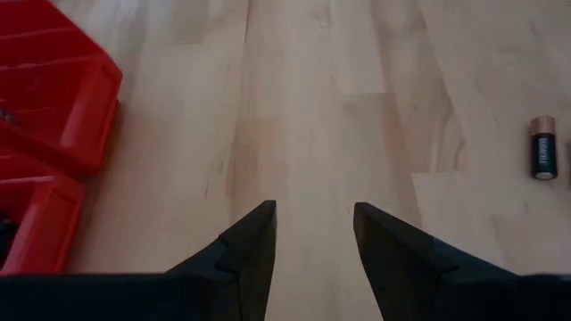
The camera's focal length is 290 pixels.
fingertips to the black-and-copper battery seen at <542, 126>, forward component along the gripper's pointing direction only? I'd say 0.116 meters.
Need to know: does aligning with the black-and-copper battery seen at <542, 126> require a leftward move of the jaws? nope
